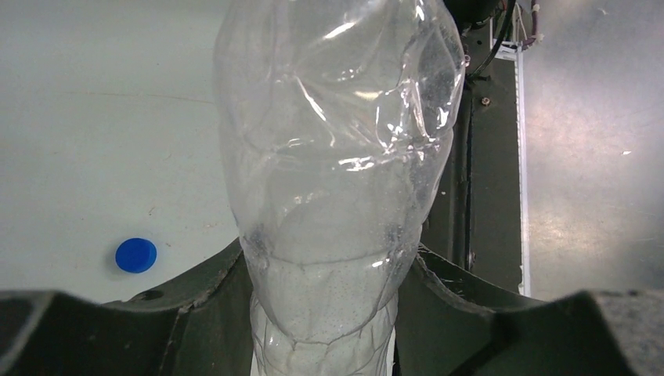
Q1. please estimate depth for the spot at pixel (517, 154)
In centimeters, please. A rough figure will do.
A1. 38 centimeters.

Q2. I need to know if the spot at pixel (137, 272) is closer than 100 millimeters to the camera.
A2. No.

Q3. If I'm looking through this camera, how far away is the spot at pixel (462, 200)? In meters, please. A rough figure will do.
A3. 0.36 meters.

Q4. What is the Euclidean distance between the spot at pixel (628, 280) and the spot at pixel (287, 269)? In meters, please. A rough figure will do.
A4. 0.43 meters.

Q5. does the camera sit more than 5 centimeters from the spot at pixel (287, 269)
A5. Yes.

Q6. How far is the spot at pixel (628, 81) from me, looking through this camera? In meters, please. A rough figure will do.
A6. 0.44 meters.

